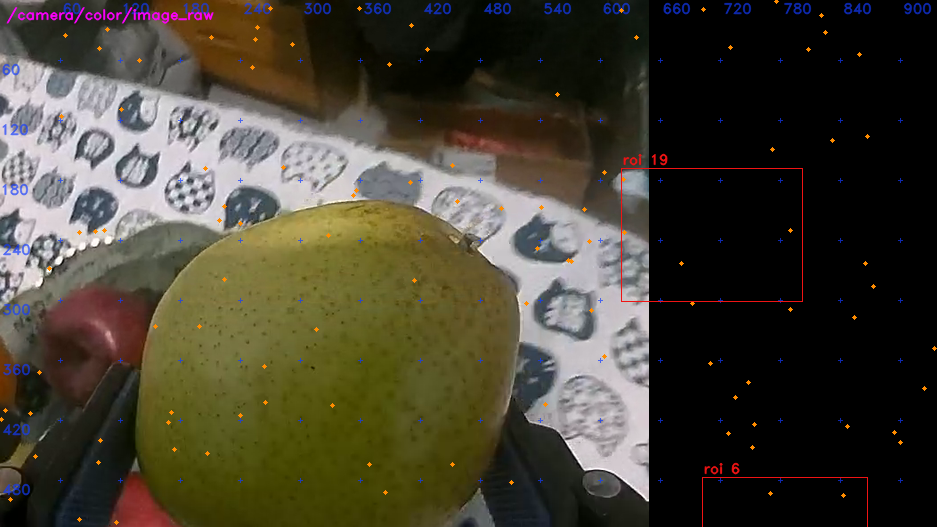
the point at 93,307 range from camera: 0.263 m
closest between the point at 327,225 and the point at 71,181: the point at 327,225
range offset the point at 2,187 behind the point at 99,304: 0.135 m
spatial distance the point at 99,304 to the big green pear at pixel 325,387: 0.224 m
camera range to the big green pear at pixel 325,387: 0.072 m
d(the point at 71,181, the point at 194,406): 0.368 m
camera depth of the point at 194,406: 0.082 m
